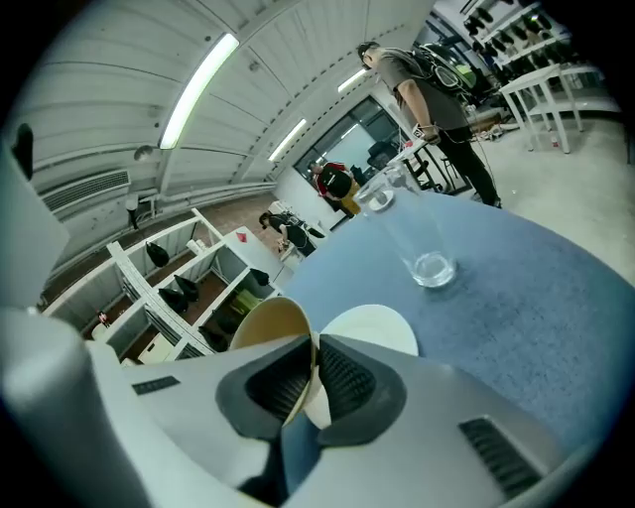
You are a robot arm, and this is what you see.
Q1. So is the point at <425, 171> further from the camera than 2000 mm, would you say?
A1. no

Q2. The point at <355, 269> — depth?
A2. I'd estimate 32.4 cm.

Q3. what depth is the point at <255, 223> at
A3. About 321.1 cm.

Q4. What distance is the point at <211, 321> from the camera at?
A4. The camera is 137.6 cm from the point at <211, 321>.

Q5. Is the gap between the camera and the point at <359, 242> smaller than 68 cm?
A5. yes

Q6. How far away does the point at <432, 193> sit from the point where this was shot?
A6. The point at <432, 193> sits about 28.5 cm away.

